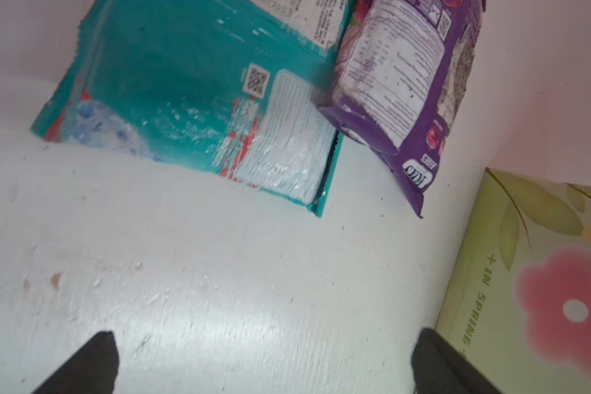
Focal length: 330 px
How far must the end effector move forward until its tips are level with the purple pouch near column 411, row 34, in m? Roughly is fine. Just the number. 0.12
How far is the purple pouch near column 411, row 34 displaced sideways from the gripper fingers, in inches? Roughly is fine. 3 to the right
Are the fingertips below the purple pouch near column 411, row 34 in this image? yes
